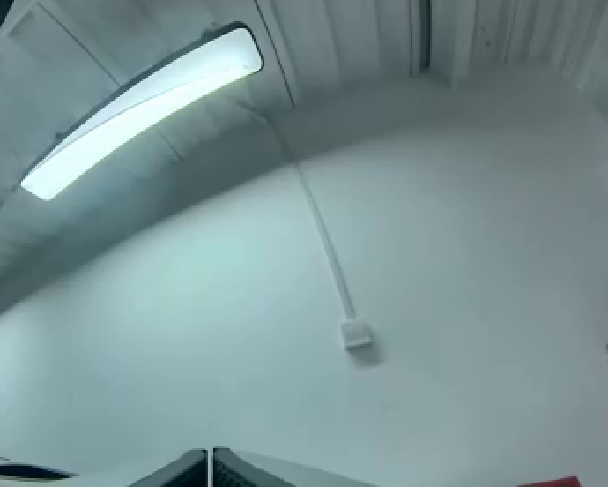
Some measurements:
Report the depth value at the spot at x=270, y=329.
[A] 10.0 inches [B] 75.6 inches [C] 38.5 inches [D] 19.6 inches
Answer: C
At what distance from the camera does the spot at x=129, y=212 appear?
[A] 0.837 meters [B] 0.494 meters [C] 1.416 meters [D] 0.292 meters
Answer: C
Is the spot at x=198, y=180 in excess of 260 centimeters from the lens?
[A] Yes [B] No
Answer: B
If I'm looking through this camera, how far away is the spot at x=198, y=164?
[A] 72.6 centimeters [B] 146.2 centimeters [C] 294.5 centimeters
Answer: B
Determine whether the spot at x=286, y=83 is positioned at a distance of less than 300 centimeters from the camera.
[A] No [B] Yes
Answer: B
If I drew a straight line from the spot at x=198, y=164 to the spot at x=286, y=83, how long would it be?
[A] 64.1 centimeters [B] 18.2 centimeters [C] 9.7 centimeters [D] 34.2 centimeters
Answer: A
